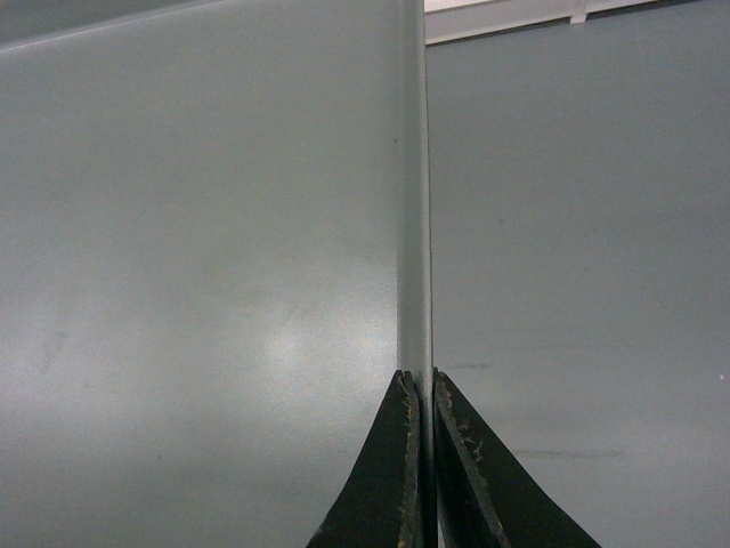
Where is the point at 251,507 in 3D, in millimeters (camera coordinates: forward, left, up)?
(107, 28, -53)

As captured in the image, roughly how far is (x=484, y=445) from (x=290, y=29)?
0.151 metres

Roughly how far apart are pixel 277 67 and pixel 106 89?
7.2 cm

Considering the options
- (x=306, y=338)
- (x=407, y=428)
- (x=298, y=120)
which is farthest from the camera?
(x=298, y=120)

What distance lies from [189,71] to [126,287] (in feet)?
0.272

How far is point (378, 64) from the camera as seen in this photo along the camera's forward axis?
145 mm

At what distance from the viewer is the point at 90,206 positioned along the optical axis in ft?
0.505

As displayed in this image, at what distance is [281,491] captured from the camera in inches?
4.20

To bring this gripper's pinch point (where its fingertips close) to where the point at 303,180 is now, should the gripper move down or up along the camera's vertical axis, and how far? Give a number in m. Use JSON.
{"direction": "up", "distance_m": 0.053}

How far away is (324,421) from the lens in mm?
109

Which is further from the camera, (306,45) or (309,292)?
(306,45)

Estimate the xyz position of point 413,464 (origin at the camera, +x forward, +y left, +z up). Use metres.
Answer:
(0.071, -0.007, -0.028)

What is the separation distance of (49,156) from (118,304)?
0.078m

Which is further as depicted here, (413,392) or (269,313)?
(269,313)

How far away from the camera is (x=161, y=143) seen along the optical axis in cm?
15.6

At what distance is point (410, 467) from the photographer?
0.070 meters

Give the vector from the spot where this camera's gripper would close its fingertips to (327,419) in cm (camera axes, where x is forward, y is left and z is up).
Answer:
(0.8, 1.9, -1.0)

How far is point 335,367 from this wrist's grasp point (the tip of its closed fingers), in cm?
2.1

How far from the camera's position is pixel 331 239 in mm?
126

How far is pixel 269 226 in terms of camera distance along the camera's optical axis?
13.2 cm

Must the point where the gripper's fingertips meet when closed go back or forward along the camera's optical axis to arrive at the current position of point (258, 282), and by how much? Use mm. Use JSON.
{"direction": "forward", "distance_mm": 25}

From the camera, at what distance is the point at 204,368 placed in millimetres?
121

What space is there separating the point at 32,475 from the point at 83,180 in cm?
9.6

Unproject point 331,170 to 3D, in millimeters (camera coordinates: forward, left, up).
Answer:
(134, 12, 33)

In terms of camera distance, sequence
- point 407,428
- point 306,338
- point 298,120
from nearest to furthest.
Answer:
point 407,428, point 306,338, point 298,120

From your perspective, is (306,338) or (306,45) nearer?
(306,338)
